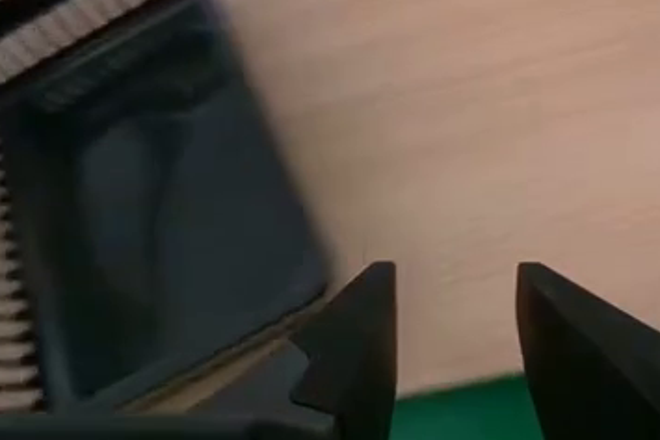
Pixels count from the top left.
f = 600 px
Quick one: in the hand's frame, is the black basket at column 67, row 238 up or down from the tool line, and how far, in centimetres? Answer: Move 3.0 cm down.
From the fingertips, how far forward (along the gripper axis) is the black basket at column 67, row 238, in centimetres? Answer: About 9.0 cm, forward only.
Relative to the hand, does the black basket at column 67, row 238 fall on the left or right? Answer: Left for the black basket at column 67, row 238.
